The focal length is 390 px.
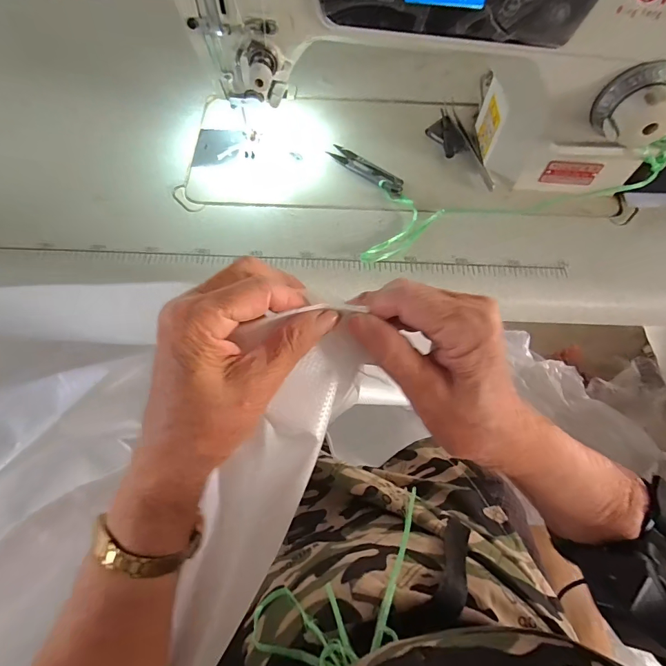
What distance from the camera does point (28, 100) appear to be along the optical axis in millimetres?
701

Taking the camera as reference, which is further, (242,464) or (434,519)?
(434,519)

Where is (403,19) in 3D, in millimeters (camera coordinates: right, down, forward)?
(52, -231, 290)

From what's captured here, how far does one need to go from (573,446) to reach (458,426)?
0.282ft

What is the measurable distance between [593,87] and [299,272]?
294 millimetres

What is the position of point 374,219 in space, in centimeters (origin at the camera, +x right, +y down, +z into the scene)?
(4.2, -11.5, 39.8)

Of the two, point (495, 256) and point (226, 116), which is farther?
point (226, 116)

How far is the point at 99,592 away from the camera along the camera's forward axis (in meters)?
0.190

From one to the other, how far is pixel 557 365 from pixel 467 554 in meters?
0.605

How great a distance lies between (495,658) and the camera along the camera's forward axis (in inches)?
7.88

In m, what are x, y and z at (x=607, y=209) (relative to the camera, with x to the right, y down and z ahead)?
(0.288, -0.129, 0.414)

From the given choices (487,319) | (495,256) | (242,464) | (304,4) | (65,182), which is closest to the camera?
(487,319)

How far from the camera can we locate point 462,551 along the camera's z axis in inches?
13.64

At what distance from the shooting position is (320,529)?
426 mm

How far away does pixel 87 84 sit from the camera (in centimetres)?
76.3

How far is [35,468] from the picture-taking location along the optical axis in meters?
0.323

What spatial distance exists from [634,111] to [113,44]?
0.888 metres

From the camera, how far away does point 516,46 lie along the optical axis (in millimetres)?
300

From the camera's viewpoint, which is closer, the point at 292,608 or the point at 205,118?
the point at 292,608

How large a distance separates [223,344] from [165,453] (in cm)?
5.6

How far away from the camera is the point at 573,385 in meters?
0.824

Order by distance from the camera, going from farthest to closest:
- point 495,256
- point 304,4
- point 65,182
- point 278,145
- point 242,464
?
point 65,182
point 278,145
point 495,256
point 304,4
point 242,464

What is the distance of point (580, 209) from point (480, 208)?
0.353 ft
